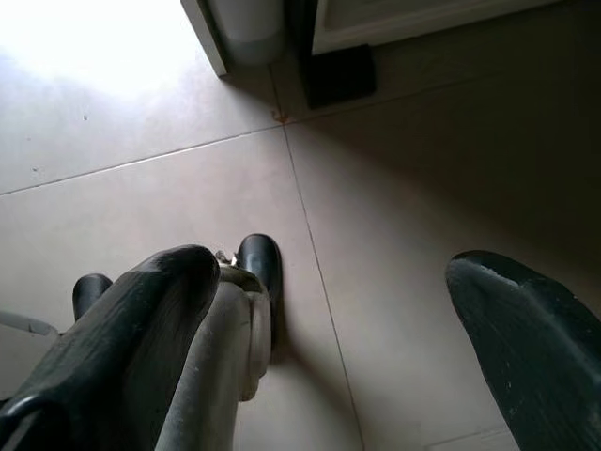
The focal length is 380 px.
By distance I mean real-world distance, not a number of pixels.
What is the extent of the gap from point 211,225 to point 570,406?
0.613 metres

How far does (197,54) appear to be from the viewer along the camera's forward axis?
643 millimetres

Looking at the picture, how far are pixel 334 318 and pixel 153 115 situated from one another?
0.464 metres

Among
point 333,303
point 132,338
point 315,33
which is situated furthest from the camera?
point 333,303

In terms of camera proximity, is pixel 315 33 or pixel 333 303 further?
pixel 333 303

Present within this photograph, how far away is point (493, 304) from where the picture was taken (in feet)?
0.265

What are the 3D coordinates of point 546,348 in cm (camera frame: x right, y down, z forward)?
(4.2, 2.1, 6.5)

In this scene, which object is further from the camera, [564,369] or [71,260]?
[71,260]

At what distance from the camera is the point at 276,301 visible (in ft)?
2.074

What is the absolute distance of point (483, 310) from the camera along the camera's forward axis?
0.085 metres

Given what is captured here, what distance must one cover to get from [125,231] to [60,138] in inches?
7.69

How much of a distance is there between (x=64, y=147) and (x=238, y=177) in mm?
302

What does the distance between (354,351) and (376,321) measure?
0.204 ft

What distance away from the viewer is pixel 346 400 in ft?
2.093

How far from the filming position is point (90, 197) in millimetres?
642

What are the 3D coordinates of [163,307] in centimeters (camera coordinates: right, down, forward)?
(-2.6, 1.6, 7.1)

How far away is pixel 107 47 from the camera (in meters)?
0.644

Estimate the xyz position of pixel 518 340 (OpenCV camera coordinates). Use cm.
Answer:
(4.2, 2.2, 7.3)

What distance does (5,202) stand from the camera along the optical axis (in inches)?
25.25

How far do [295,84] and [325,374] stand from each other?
0.494 metres

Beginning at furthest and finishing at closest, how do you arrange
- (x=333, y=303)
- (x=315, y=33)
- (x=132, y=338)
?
(x=333, y=303) → (x=315, y=33) → (x=132, y=338)

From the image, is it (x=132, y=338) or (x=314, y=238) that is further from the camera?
(x=314, y=238)

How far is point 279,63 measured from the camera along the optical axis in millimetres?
641
